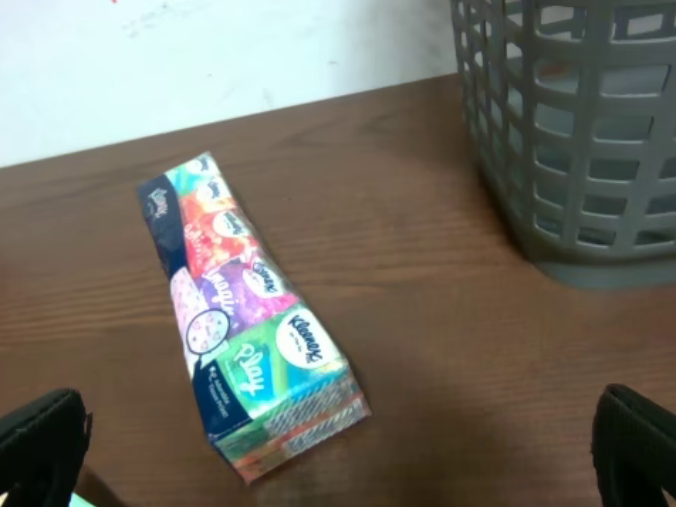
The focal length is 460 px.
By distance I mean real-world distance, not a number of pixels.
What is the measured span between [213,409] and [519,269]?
0.22 meters

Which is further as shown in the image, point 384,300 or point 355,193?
point 355,193

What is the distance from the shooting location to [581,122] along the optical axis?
21.3 cm

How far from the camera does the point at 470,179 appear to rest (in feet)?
1.34

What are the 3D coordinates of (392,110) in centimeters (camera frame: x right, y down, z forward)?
(6.2, -16.6, 53.9)

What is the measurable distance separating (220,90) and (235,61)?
4.1 centimetres

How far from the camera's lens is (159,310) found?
344mm

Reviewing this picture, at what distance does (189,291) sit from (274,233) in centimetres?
14.1

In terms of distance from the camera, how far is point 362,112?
0.55 metres

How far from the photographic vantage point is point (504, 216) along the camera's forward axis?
0.36 meters

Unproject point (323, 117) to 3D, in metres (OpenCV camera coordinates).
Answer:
(-0.019, -0.164, 0.553)

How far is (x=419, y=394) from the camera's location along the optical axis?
0.26 meters

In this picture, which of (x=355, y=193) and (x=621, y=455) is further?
(x=355, y=193)

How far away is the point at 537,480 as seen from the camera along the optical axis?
21.9 centimetres

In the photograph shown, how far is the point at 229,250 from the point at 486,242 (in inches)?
7.34

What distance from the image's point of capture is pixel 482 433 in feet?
0.79

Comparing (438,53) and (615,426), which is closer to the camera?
(615,426)

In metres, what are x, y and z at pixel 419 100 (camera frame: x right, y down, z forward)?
(0.094, -0.179, 0.546)

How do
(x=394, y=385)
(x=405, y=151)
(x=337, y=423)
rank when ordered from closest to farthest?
(x=337, y=423) < (x=394, y=385) < (x=405, y=151)

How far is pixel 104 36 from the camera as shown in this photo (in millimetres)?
523

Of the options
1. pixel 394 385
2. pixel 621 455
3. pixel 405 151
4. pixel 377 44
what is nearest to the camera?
pixel 621 455

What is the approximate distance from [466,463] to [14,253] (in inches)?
17.73

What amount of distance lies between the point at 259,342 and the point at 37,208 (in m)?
0.42
